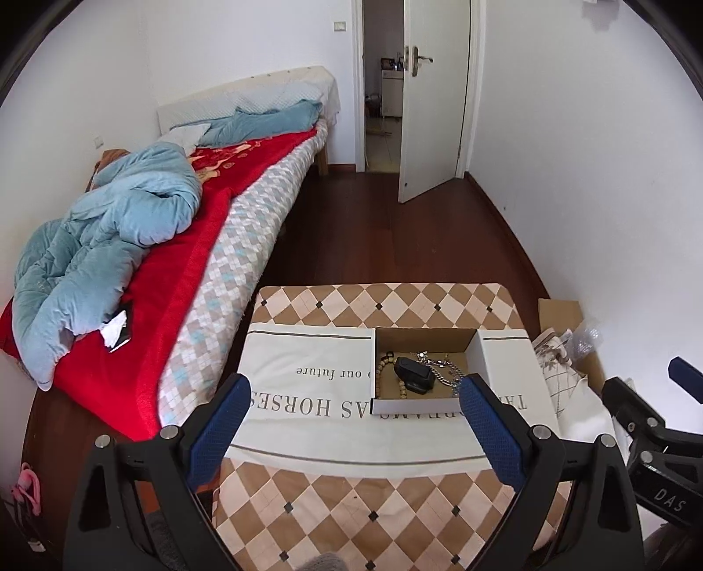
Nearer to camera: the point at x=139, y=173, or the point at x=296, y=204? The point at x=139, y=173.
Work out whether the point at x=307, y=499 or the point at x=565, y=438 is the more distant one. The point at x=565, y=438.
If I'm looking through this camera, how far away is the point at x=414, y=417? 0.391 m.
Which one is less deep in the scene, the point at x=551, y=275 or the point at x=130, y=290? The point at x=130, y=290.
Give the 3D distance separating the point at x=130, y=290 and the point at x=296, y=204. 1.397 m.
distance from the point at x=139, y=173 to the point at x=307, y=499? 1.023 m.
